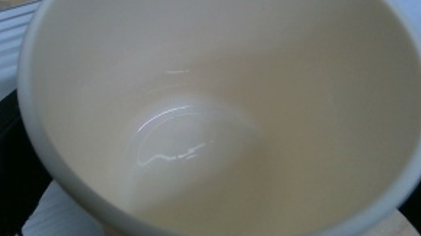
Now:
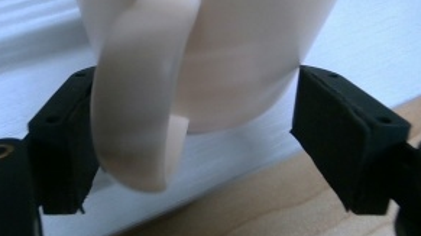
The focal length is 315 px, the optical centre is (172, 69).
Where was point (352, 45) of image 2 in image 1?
hidden
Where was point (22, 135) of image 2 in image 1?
out of view
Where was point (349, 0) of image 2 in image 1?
hidden
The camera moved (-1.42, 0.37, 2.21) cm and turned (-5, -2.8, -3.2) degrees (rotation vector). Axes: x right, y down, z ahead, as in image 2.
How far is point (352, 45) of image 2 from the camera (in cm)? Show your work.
Same point in image 1: hidden, so can't triangulate
Depth ≈ 14.5 cm
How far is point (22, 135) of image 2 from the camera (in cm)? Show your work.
Same point in image 1: out of view, so can't triangulate
Depth ≈ 12.2 cm
